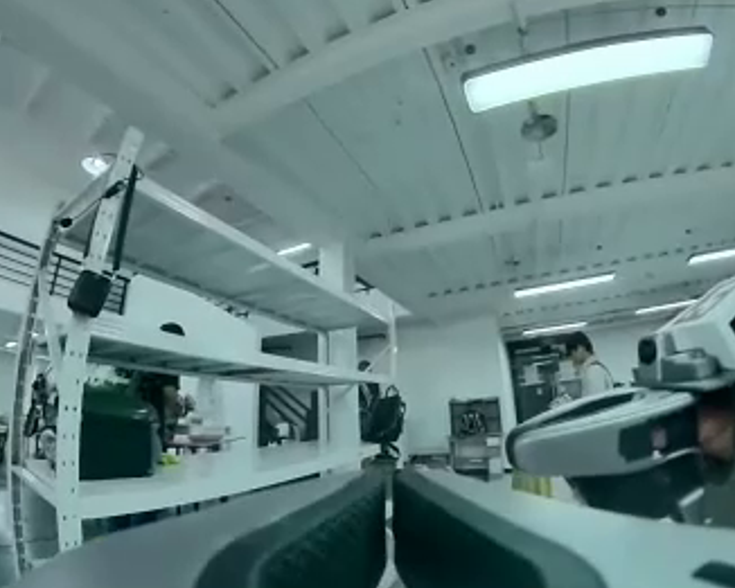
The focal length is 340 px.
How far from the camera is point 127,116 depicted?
1451 mm

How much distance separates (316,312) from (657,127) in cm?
271.6

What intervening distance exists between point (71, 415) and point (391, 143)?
219.8 cm

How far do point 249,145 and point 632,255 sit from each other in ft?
15.314

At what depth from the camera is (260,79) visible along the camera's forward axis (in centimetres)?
164.9

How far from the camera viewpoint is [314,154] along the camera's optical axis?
7.410 feet

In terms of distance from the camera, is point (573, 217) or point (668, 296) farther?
point (668, 296)

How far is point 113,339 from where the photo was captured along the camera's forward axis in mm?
726

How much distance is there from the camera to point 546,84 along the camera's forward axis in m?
1.268

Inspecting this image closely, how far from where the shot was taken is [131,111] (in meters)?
1.436

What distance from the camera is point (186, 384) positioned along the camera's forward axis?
4430 mm

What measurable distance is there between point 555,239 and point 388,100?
102.83 inches

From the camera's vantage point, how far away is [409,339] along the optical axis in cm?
585.1

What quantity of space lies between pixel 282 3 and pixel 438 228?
227.0 centimetres

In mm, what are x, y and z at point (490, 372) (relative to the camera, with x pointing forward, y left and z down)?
(5198, -1976, 1276)

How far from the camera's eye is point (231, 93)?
1.731 meters

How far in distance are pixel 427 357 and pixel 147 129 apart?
16.534 feet

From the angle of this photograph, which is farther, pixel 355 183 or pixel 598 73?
pixel 355 183

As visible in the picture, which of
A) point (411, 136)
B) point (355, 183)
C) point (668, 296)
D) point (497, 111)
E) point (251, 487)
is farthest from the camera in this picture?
point (668, 296)

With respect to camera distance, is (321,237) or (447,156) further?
(321,237)

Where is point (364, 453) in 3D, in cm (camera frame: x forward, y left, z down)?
(170.8, 2.2, 85.4)

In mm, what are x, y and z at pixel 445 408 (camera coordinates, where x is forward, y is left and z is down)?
(5316, -1268, 1891)

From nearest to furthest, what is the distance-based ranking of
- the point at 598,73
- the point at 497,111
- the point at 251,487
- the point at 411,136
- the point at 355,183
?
the point at 251,487, the point at 598,73, the point at 497,111, the point at 411,136, the point at 355,183
